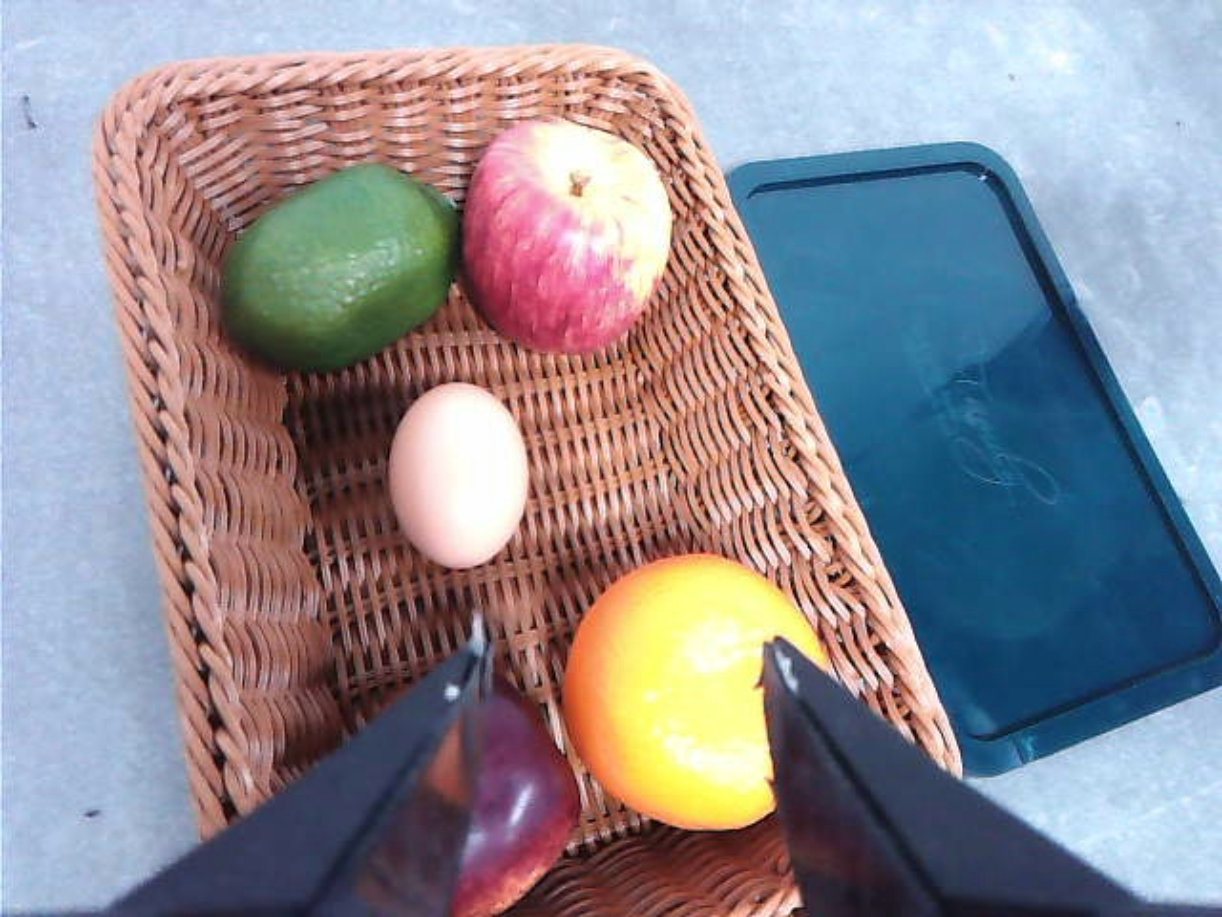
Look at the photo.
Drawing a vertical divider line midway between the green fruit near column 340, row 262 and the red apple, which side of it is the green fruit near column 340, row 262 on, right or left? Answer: Left.
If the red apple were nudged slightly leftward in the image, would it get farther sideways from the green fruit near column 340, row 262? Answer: No.
